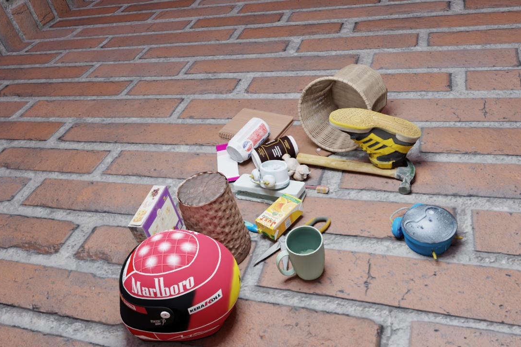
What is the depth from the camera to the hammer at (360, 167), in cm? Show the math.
Edge pixels: (297, 155), (411, 189)
Physical span parallel to the image plane ≈ 32.9 cm
Span in the image = √((411 - 297)² + (189 - 155)²) = 119 px
Focal length ≈ 440 px
Depth = focal length · physical span / span in the image = 440 · 32.9 / 119 = 121.6 cm
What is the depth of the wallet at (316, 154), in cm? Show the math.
Edge pixels: (299, 151), (330, 159)
Physical span parallel to the image plane ≈ 9.7 cm
Span in the image = √((330 - 299)² + (159 - 151)²) = 32 px
Depth = focal length · physical span / span in the image = 440 · 9.7 / 32 = 133.4 cm
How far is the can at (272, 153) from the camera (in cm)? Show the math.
Edge pixels: (251, 157), (296, 144)
Physical span parallel to the image plane ≈ 14.1 cm
Span in the image = √((296 - 251)² + (157 - 144)²) = 47 px
Depth = focal length · physical span / span in the image = 440 · 14.1 / 47 = 132.0 cm
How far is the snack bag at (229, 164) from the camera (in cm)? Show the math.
Edge pixels: (224, 143), (230, 181)
Physical span parallel to the image plane ≈ 12.0 cm
Span in the image = √((230 - 224)² + (181 - 143)²) = 38 px
Depth = focal length · physical span / span in the image = 440 · 12.0 / 38 = 138.9 cm
